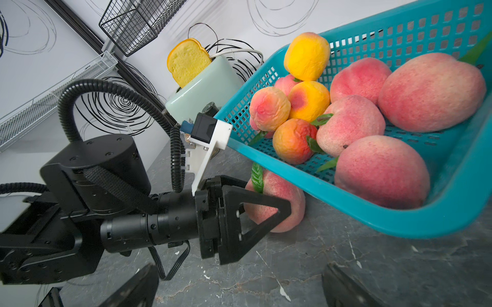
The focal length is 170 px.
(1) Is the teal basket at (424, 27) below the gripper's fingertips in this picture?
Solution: No.
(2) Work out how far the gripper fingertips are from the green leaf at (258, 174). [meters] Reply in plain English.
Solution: Roughly 0.130 meters.
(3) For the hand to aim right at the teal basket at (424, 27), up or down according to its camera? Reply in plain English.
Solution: Move up in the image.
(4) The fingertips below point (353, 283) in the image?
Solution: No.
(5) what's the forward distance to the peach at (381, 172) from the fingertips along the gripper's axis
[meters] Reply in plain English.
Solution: Looks like 0.060 meters.
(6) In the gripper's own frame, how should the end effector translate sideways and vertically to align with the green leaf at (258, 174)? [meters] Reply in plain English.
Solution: Go 0.021 meters to the right and 0.034 meters down.
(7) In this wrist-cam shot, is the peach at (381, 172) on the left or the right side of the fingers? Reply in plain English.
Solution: For the peach at (381, 172), it's right.
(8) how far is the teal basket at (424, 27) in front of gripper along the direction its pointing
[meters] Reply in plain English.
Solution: Roughly 0.188 meters ahead of the tips.
